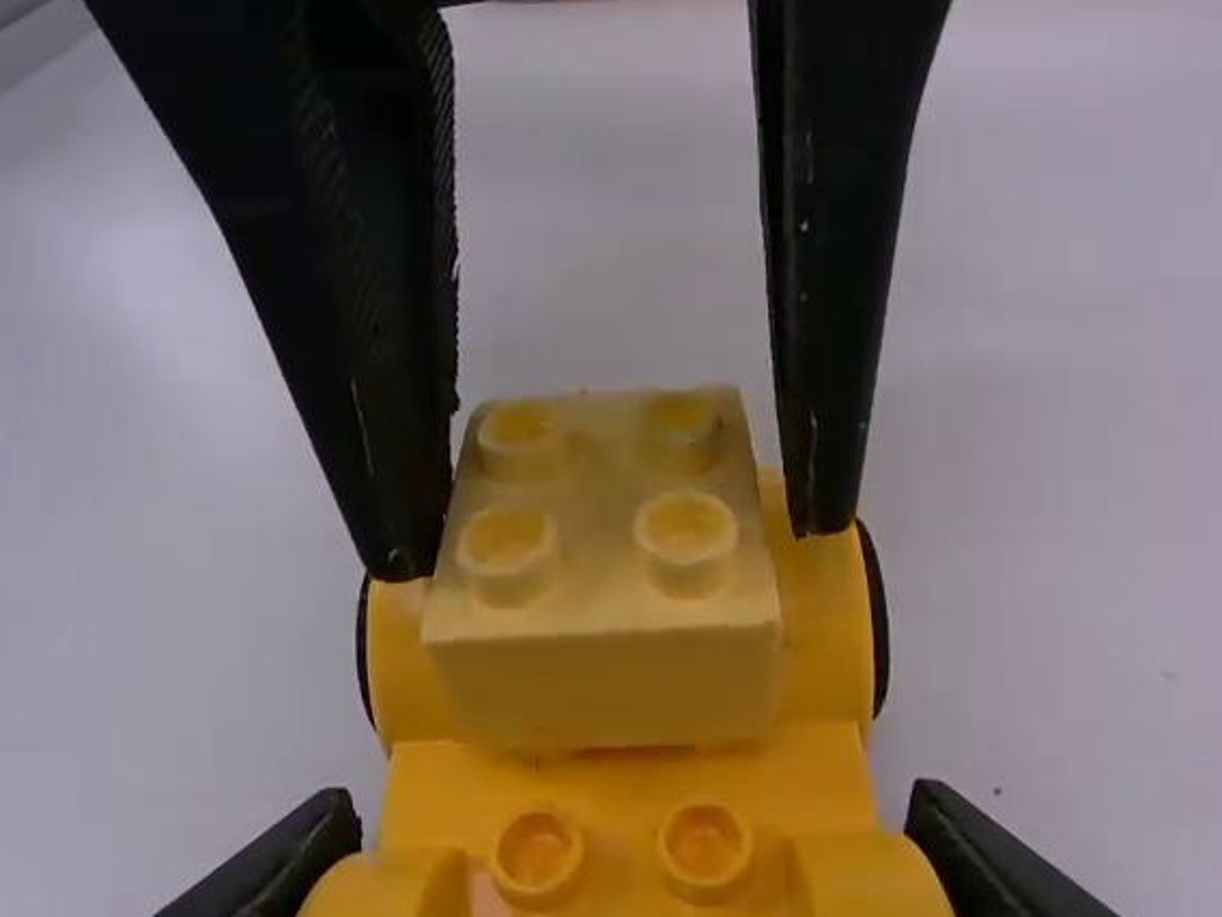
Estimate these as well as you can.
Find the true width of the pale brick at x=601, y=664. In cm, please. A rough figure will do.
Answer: 3 cm
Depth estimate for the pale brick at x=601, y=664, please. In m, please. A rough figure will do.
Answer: 0.08 m
